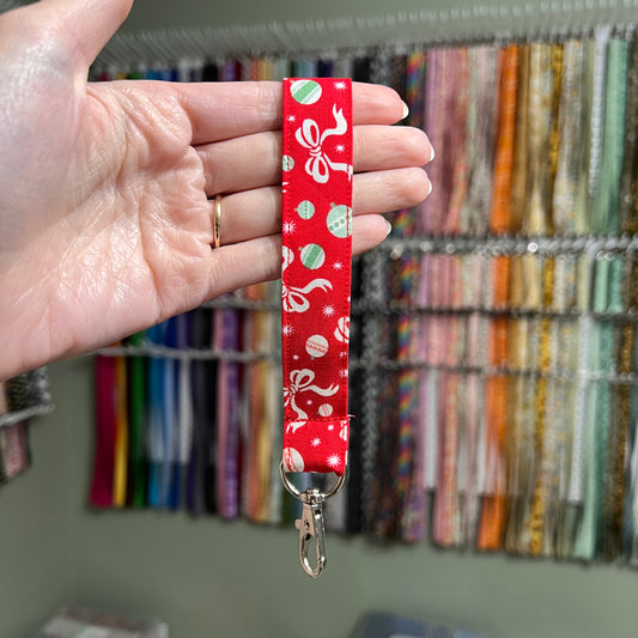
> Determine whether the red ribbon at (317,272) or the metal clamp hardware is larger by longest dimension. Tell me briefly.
The red ribbon wins.
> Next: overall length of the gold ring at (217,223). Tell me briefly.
Best guess, 1.9 cm.
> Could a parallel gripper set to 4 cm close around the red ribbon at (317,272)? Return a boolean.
true
